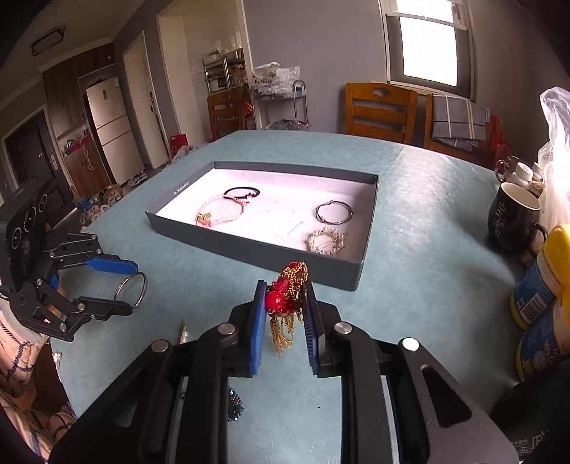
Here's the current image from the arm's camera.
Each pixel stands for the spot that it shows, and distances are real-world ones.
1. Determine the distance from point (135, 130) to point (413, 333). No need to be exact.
376 centimeters.
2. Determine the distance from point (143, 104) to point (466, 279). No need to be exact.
374 centimeters.
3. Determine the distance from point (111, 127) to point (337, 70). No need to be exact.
316 centimeters.
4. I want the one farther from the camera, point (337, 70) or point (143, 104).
Point (143, 104).
